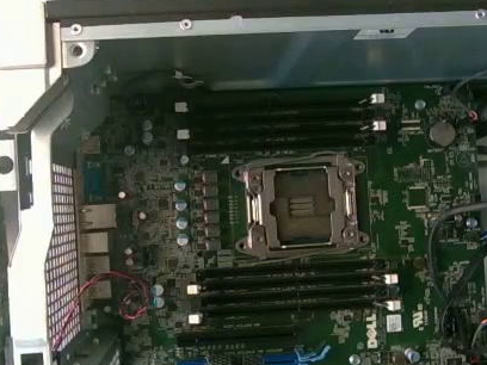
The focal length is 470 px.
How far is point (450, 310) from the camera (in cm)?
35.7
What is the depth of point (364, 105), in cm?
35.8
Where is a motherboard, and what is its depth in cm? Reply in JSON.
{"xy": [270, 212], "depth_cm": 35.7}
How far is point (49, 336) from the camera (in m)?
0.21
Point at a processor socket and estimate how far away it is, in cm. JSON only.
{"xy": [302, 198], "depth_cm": 35.9}
